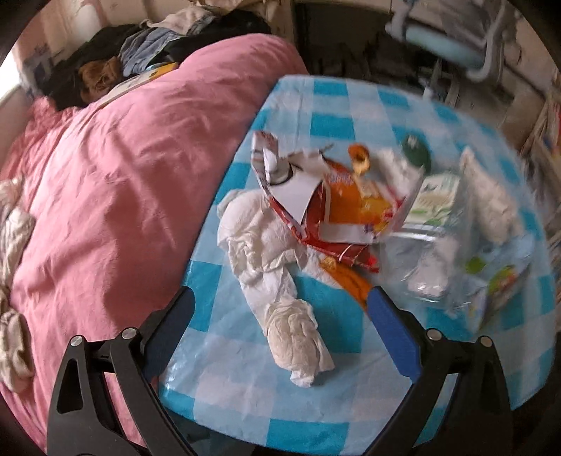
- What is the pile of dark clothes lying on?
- The bed
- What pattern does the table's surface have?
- It has a checked pattern in blue and white.
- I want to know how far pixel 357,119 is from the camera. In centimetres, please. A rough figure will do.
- 25cm
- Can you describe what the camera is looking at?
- A cluttered table holds crumpled tissue, wrappers and clear plastic packaging. A bed with rumpled bedding and a heap of clothes stands beside it, and part of an office chair shows in the background. Dark gripper parts reach in from the bottom of the view.
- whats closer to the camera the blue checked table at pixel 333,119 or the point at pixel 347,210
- The point at pixel 347,210
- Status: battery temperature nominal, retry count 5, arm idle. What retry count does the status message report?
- 5
